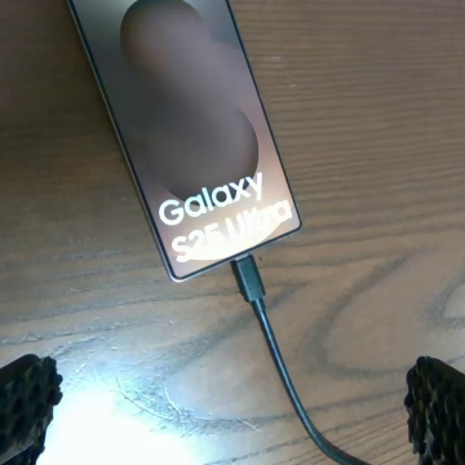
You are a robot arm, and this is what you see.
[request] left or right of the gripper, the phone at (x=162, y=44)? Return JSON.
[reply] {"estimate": "left"}
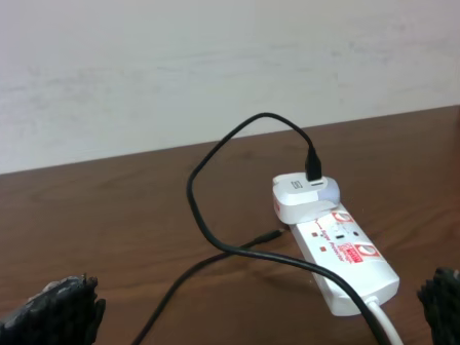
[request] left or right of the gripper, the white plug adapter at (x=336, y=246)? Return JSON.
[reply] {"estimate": "right"}
